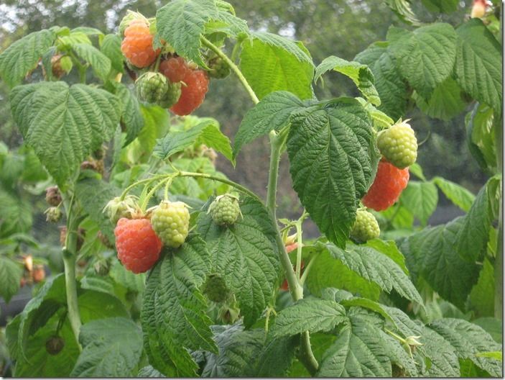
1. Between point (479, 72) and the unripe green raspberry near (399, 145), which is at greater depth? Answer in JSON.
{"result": "point (479, 72)"}
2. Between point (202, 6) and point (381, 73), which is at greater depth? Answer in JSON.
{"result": "point (381, 73)"}
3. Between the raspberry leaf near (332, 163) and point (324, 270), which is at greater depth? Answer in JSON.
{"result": "point (324, 270)"}
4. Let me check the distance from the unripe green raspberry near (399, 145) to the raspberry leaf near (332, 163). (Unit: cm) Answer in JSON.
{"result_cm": 3.7}
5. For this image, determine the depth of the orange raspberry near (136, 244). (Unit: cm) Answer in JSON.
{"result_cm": 52.0}
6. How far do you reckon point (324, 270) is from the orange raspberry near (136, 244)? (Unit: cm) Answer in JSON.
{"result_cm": 13.8}
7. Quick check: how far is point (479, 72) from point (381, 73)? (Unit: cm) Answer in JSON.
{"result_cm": 6.4}
